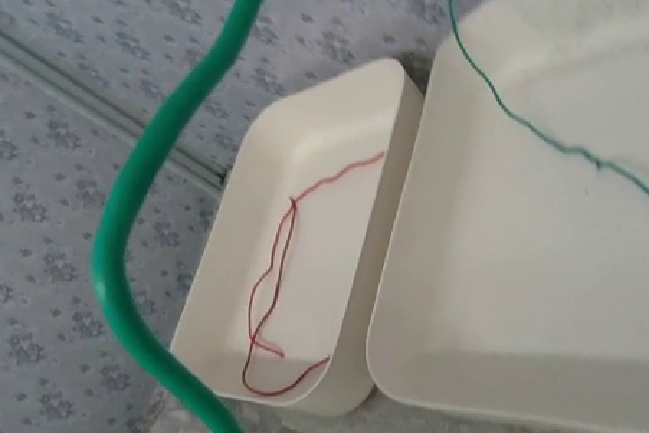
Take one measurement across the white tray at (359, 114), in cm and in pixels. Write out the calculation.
Actual size ≈ 36.1 cm
Edges: (265, 402), (321, 84)
Size in the image = sqrt((321 - 265)^2 + (402 - 84)^2) = 323 px
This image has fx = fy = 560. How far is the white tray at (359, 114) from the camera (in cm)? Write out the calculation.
Depth = focal length * actual size / size in the image = 560 * 36.1 / 323 = 62.6 cm
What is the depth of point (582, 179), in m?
0.443
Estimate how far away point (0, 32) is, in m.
0.708
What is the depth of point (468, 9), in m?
0.518
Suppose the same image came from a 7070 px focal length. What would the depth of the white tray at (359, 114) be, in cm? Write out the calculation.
Depth = focal length * actual size / size in the image = 7070 * 36.1 / 323 = 790.2 cm
